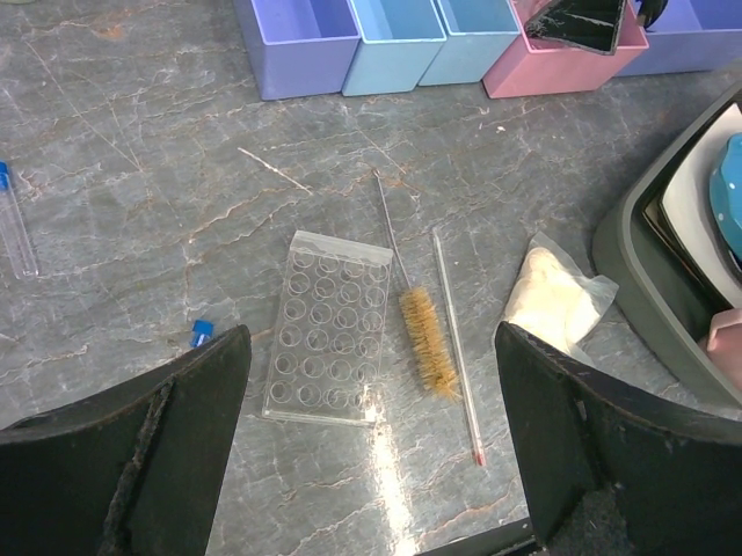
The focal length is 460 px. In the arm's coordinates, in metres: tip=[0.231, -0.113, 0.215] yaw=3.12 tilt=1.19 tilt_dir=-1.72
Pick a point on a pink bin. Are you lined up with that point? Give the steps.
Pink bin: at (537, 66)
Where the gripper would land, going straight down: (293, 379)
Error right in the image ≈ 0.203 m
Error up in the image ≈ 0.284 m
Image right, in the arm's axes = (cos(yaw), sin(yaw)) = (cos(3.12), sin(3.12)) = (-1.000, 0.022)
Image up, in the arm's axes = (-sin(yaw), cos(yaw)) = (-0.022, -1.000)
Move = error right · image right + error up · image up = 0.203 · (-1.000, 0.022) + 0.284 · (-0.022, -1.000) = (-0.209, -0.280) m
Goal = tip + move = (0.231, -0.113) + (-0.209, -0.280) = (0.022, -0.393) m
Length of the move = √((-0.209)² + (-0.280)²) = 0.349 m
Lined up (within 0.02 m)? 0.349 ≥ 0.02, so no
